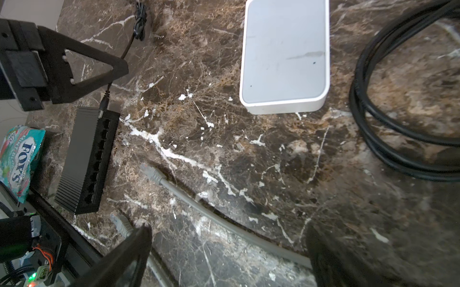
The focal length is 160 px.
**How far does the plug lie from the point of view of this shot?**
25.6 cm

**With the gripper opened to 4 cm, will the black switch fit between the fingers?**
no

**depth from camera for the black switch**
22.4 cm

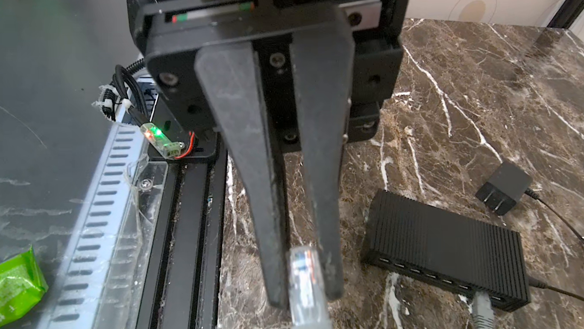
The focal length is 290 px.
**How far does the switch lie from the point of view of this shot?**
26.6 cm

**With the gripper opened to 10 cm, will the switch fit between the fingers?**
yes

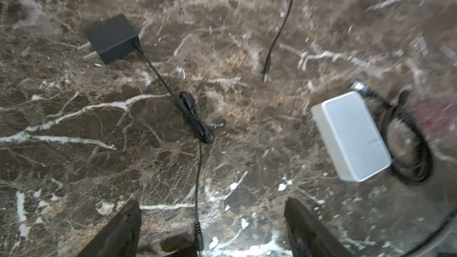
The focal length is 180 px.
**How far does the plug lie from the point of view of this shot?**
19.3 cm

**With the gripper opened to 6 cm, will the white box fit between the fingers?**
no

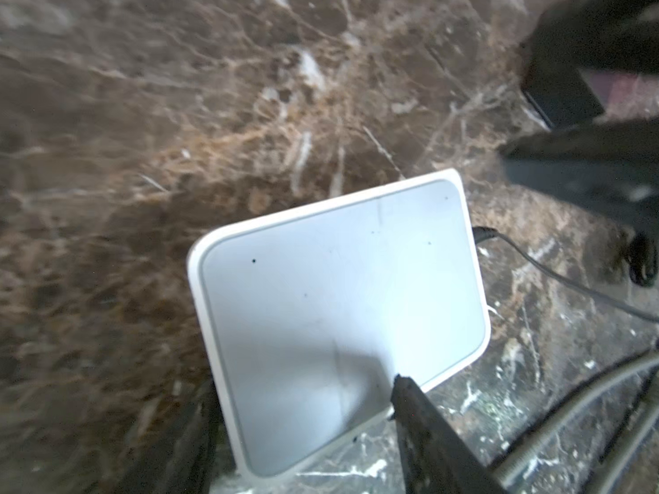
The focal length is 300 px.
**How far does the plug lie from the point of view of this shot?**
15.2 cm

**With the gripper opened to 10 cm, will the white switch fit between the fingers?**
yes

